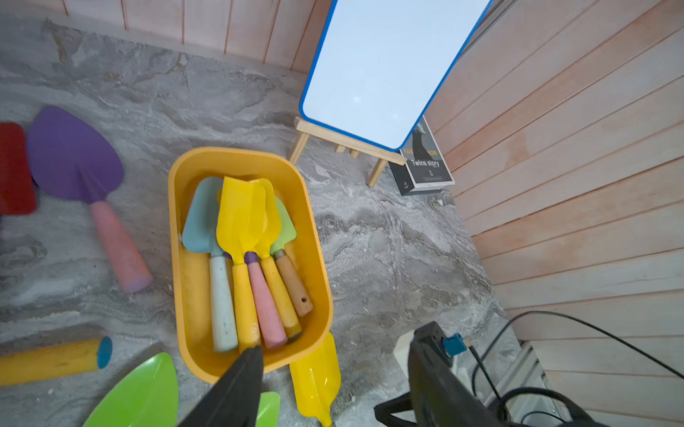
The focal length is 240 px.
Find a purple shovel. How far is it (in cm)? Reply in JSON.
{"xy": [77, 169], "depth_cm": 26.1}
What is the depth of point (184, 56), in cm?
38.9
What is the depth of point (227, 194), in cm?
28.9
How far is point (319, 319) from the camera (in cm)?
30.1
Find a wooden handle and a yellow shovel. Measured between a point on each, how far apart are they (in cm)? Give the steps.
Wooden handle: at (302, 303), depth ~ 31.0 cm
Yellow shovel: at (317, 380), depth ~ 30.5 cm
Gap in the image plane ~ 9.2 cm
Depth gap = 31.0 - 30.5 = 0.5 cm
Straight-line distance = sqrt(gap in the image plane**2 + depth gap**2) = sqrt(9.2**2 + 0.5**2) = 9.2 cm
